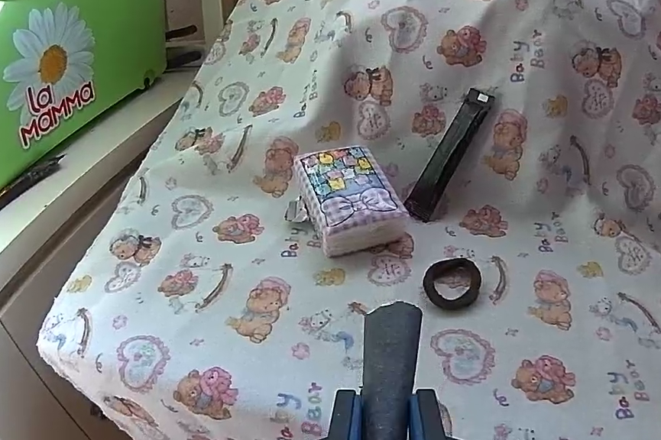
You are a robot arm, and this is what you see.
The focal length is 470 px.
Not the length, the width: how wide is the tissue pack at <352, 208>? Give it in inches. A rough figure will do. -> 2 inches
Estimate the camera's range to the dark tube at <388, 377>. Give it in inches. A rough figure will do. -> 5 inches
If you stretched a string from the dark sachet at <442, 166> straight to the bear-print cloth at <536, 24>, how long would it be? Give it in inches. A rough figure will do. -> 5 inches
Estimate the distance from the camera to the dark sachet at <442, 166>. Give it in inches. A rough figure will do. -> 12 inches
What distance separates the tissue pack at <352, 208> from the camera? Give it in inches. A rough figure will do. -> 11 inches
